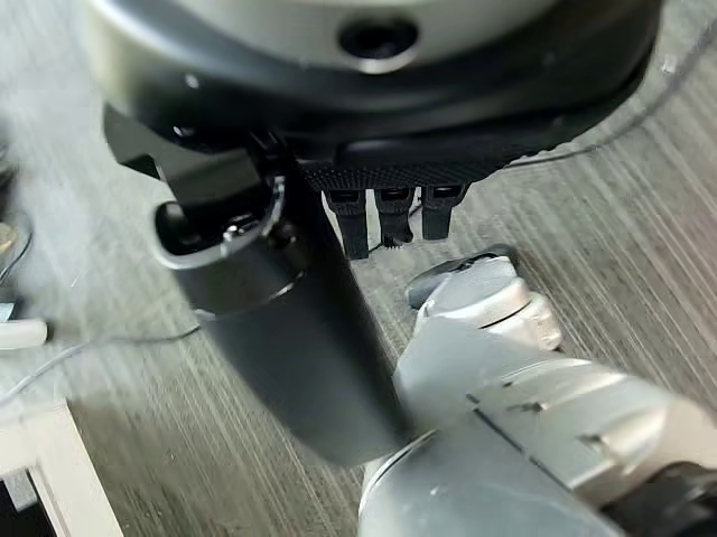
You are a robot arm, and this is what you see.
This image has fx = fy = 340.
(1) Taking 170 centimeters as the threshold, is the spot at pixel <24, 301> beyond it from the camera?
a: Yes
b: No
Solution: b
(2) What distance is the spot at pixel <62, 341> from the camera at?
a: 83.5 centimeters
b: 23.7 centimeters
c: 44.5 centimeters
Solution: a
(3) How far off is the spot at pixel <376, 154> from whoever took this picture?
a: 11.5 centimeters
b: 6.3 centimeters
Solution: b
(4) Range to the spot at pixel <131, 231>?
a: 175.4 centimeters
b: 80.6 centimeters
Solution: b
(5) Is the spot at pixel <602, 517> nearer the camera than the spot at pixel <90, 379>, or is it the reverse?
a: the spot at pixel <90, 379>
b: the spot at pixel <602, 517>
Solution: b
(6) how far is it the spot at pixel <72, 152> to the spot at pixel <24, 301>
a: 27.8 centimeters
b: 40.4 centimeters
Solution: b
